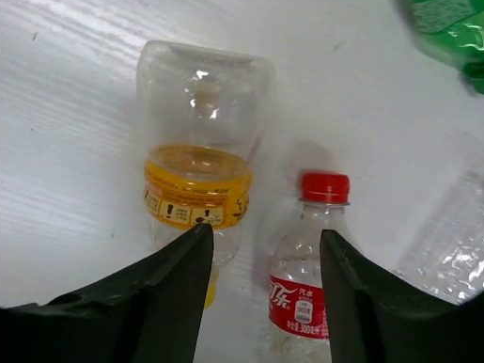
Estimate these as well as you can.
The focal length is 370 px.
If the green bottle located at (x=470, y=8) were slid sideways to the nearer side edge of the photo, which edge would it reach, right or left?

right

A crop window starts centred on the image; to move it farther from the green bottle located at (x=470, y=8), should it slide right or left?

left

